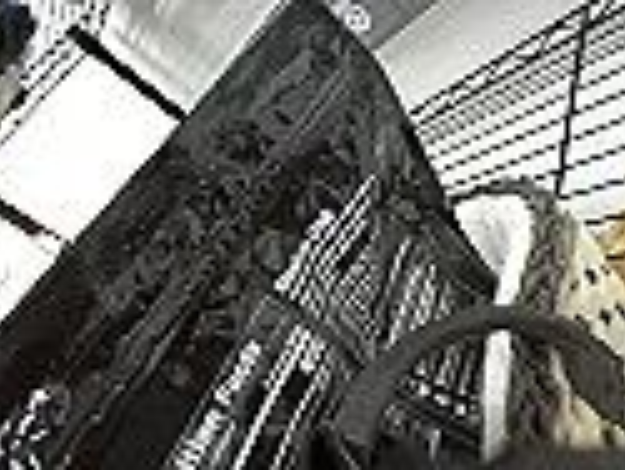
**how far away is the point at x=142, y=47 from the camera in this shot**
76.3 centimeters

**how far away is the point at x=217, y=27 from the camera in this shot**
66.6 centimeters

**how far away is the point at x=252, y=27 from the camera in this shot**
64.4 centimeters

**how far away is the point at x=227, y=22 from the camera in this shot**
65.3 centimeters

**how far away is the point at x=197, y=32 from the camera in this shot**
69.2 centimeters

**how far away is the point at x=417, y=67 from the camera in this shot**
60.0 centimeters

